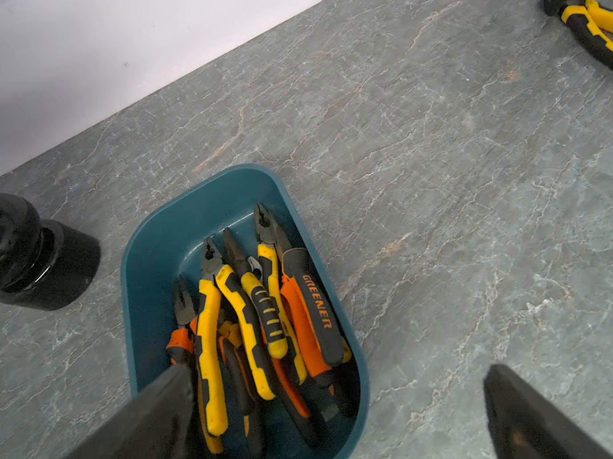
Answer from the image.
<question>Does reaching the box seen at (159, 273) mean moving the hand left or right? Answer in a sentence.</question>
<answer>The box seen at (159, 273) lies to the gripper's left.</answer>
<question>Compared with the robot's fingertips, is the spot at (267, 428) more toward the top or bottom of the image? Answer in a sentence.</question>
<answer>The spot at (267, 428) is closer to the bottom edge than the robot's fingertips.</answer>
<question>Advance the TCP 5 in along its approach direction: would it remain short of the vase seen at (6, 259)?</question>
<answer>Yes</answer>
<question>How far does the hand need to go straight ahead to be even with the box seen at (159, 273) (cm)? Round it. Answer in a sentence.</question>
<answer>Projected onto the approach axis, the distance from the fingertips to the box seen at (159, 273) comes to 18 cm.</answer>
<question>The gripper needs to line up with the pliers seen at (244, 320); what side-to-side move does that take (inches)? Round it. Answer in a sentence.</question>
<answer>The lateral move that lines the hand up with the pliers seen at (244, 320) is 3 in left.</answer>
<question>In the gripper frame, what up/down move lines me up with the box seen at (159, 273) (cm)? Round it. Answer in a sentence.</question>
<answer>For the arm to point straight at the box seen at (159, 273), its up/down shift in the tool frame is 10 cm down.</answer>
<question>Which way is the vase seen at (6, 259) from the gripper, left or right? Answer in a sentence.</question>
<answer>In this image, the vase seen at (6, 259) sits on the gripper's left.</answer>
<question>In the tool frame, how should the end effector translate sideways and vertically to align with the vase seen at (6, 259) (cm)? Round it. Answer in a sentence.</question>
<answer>In gripper coordinates, pointing the fingers straight at the vase seen at (6, 259) calls for a shift of 31 cm left and 8 cm down.</answer>
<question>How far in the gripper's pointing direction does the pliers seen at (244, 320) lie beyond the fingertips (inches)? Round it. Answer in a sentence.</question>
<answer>Along the gripper's pointing direction, the pliers seen at (244, 320) lies ahead of the fingertips by 5 in.</answer>
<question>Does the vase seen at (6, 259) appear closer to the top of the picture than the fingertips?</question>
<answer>Yes.</answer>
